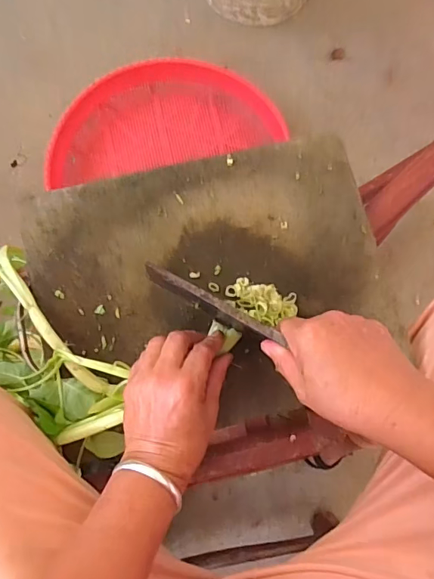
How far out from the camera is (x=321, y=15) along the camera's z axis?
97.1cm

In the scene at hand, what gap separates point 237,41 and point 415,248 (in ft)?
1.938

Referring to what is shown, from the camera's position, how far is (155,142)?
3.039 feet

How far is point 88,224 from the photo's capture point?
1.544 feet

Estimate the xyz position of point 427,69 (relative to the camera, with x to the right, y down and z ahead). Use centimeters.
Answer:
(44.8, -46.7, 94.8)

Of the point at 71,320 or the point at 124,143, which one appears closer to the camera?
the point at 71,320

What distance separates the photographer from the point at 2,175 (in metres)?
0.916

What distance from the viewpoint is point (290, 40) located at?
3.211ft

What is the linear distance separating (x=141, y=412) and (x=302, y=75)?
84.8 centimetres

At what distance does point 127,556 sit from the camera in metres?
0.301

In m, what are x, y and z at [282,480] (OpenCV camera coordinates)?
(0.116, 0.338, 0.790)

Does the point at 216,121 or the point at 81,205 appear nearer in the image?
the point at 81,205

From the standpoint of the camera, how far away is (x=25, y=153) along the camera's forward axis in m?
0.930

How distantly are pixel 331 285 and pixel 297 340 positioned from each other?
0.142 m

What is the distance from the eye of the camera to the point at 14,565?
322 mm

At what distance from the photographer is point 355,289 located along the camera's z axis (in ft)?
1.506

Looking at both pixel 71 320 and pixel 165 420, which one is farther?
pixel 71 320

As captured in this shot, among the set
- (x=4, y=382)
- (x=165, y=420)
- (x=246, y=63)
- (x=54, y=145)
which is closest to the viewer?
(x=165, y=420)

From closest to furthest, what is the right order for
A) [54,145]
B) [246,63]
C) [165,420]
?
[165,420]
[54,145]
[246,63]

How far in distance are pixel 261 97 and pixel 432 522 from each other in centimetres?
77.2

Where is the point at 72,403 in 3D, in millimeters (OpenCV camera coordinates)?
(-140, 110, 432)

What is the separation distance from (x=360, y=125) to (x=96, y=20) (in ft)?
2.062

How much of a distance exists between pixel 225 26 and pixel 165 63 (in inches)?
7.35
